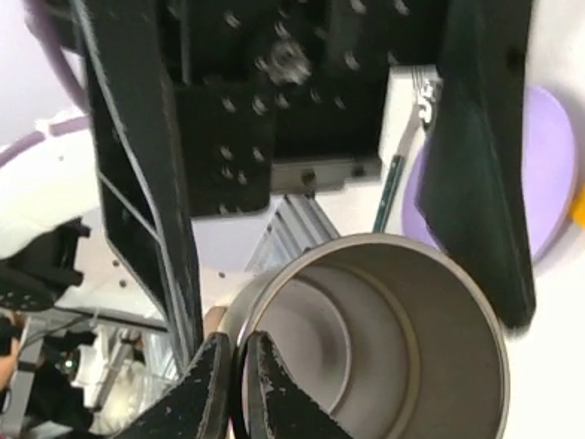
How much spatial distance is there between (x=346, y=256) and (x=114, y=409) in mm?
1509

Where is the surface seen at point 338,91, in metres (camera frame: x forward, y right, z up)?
(0.215, 0.016, 0.046)

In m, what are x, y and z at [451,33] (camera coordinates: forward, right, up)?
(0.201, 0.052, 0.061)

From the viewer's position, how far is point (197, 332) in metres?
0.15

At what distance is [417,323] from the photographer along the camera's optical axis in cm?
18.2

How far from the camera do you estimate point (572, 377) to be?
0.44m

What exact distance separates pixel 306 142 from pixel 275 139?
1.3cm

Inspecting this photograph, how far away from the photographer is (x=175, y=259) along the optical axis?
153mm

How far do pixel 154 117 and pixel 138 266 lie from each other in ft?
0.17

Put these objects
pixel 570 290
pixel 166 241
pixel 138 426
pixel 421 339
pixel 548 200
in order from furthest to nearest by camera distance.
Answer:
pixel 548 200 > pixel 570 290 > pixel 421 339 > pixel 166 241 > pixel 138 426

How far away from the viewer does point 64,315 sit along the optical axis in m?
0.89

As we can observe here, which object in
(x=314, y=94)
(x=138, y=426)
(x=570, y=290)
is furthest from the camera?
(x=570, y=290)

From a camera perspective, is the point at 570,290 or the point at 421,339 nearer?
the point at 421,339

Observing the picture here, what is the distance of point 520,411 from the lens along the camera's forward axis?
0.47m

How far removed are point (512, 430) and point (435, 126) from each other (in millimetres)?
356

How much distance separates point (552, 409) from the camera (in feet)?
1.48

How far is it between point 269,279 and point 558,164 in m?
0.43

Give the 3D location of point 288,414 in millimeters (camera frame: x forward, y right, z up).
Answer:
(89, -1, -30)

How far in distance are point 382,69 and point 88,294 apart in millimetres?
390

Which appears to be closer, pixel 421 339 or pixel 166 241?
pixel 166 241

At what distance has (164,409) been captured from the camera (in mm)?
89

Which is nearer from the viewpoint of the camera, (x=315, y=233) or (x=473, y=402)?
(x=473, y=402)

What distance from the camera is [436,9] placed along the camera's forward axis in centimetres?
20.1
